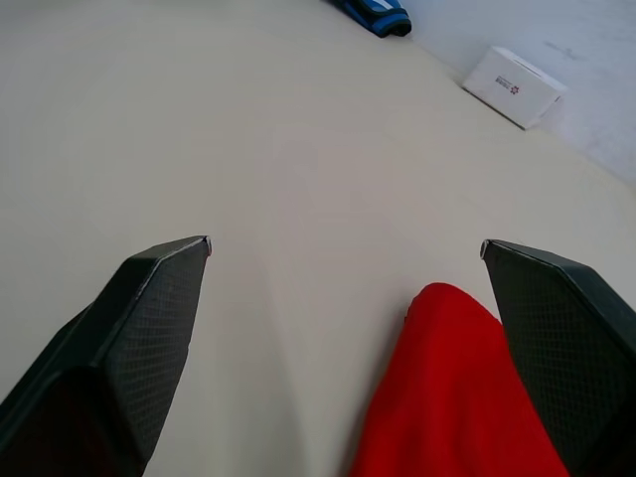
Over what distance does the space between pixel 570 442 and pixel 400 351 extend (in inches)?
4.45

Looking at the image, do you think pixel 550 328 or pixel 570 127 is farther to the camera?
pixel 570 127

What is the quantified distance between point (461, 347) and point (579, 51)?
603 mm

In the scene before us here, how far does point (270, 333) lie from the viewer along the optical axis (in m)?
0.163

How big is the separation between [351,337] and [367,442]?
0.046 metres

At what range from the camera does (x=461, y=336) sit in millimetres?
189

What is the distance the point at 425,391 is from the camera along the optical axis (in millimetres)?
160

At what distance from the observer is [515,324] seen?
8.5 centimetres

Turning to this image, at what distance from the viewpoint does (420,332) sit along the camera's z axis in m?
0.183

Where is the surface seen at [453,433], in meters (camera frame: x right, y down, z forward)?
(0.053, 0.078, 0.151)

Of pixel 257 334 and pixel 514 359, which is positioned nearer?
pixel 514 359

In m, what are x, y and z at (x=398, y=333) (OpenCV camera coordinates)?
(0.039, 0.049, 0.192)

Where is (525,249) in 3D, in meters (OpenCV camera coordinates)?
(0.046, 0.004, 0.087)

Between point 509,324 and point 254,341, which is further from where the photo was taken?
point 254,341

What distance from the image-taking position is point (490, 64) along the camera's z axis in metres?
0.584

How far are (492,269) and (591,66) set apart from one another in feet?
2.131

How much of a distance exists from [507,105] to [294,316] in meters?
0.556

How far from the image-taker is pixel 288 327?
0.168 metres

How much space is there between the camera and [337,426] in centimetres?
14.5

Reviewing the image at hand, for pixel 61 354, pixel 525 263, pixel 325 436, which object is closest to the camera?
pixel 61 354

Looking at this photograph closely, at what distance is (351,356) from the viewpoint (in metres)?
0.170

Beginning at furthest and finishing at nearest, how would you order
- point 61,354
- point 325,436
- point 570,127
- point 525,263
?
point 570,127
point 325,436
point 525,263
point 61,354
